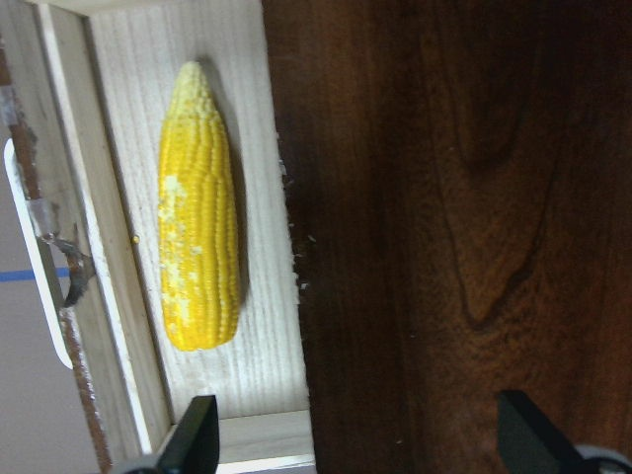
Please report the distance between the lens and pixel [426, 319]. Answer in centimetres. Pixel [426, 319] sits about 25.2 cm away.
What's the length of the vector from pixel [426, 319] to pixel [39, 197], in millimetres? It's about 222 mm.
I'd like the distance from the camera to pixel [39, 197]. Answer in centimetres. Somewhere near 25.0 cm.
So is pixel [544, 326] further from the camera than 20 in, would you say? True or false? False.
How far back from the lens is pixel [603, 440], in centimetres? It's roughly 27.6 cm from the lens.
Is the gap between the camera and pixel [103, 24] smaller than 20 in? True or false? True.
